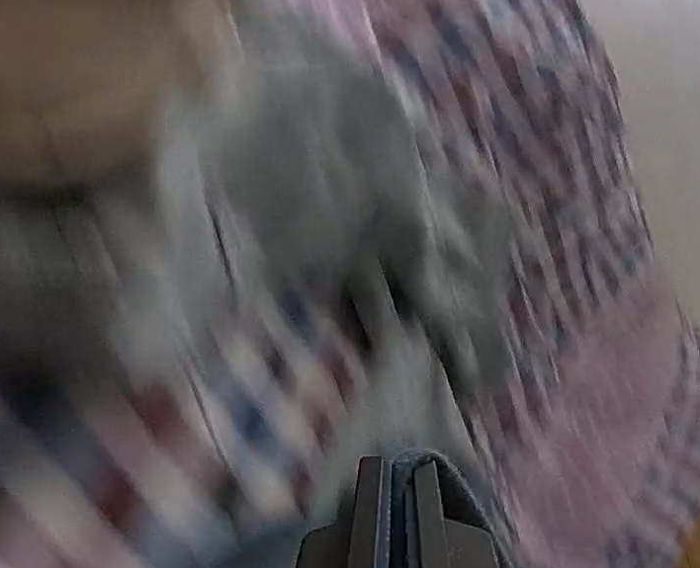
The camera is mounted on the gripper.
### Depth of the spot at pixel (33, 450) from the viewer (inches)? Return JSON.
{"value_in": 6.8}

### Which has more distance from the camera: the spot at pixel (487, 251) or the spot at pixel (310, 208)? Return JSON.
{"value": "spot at pixel (487, 251)"}

### The spot at pixel (382, 37) is how far from the camera (inches)? Return JSON.
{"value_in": 22.8}

### please estimate depth for the spot at pixel (696, 346)
Use inches. Return JSON.
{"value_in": 38.0}

### Under 22in from the camera, the spot at pixel (216, 369)? Return JSON.
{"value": true}

### What's the as-the-crow-flies distance from the spot at pixel (310, 208) to the spot at pixel (83, 265) (inches)? Return JSON.
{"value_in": 6.7}

